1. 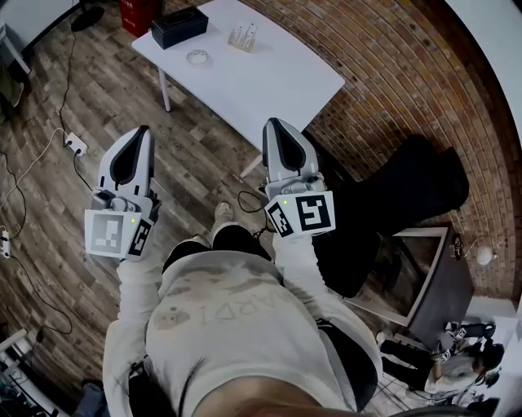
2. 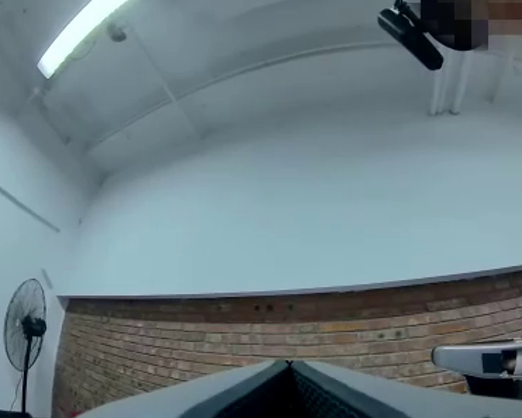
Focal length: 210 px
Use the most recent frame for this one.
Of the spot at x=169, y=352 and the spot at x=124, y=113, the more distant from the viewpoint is the spot at x=124, y=113.
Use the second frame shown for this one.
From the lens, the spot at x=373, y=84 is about 1.8 m away.
